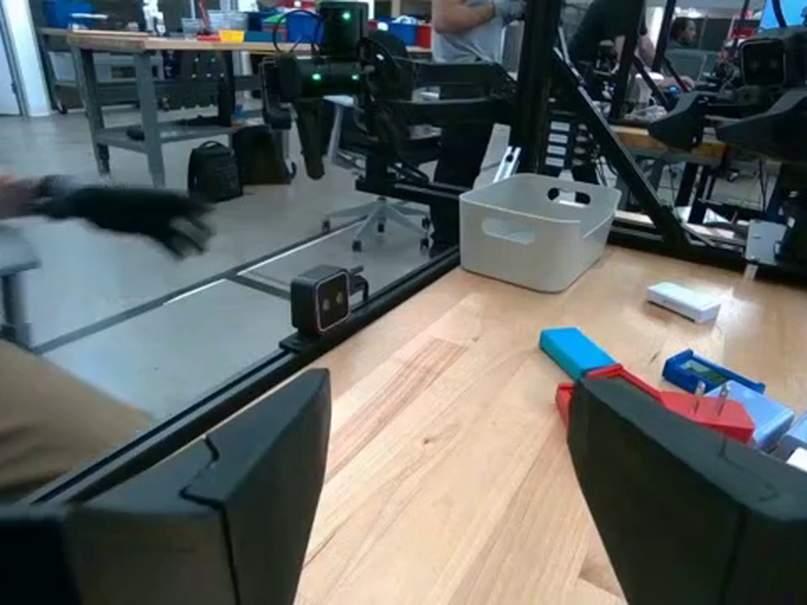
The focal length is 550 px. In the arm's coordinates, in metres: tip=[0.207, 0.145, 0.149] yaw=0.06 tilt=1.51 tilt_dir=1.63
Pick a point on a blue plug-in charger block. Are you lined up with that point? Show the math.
Blue plug-in charger block: at (772, 417)
Spot straight below the gripper: below the picture
Error right in the picture ≈ 0.234 m
Error up in the picture ≈ 0.195 m
Picture right, in the arm's axes = (cos(yaw), sin(yaw)) = (cos(0.06), sin(0.06)) = (0.998, 0.060)
Picture up, in the arm's axes = (-sin(yaw), cos(yaw)) = (-0.060, 0.998)
Move = error right * picture right + error up * picture up = 0.234 * (0.998, 0.060) + 0.195 * (-0.060, 0.998) = (0.222, 0.209) m
Target = tip + move = (0.207, 0.145) + (0.222, 0.209) = (0.429, 0.354) m
Distance to move = sqrt(0.222^2 + 0.209^2) = 0.305 m
Lined up (within 0.02 m)? 0.305 >= 0.02, so no
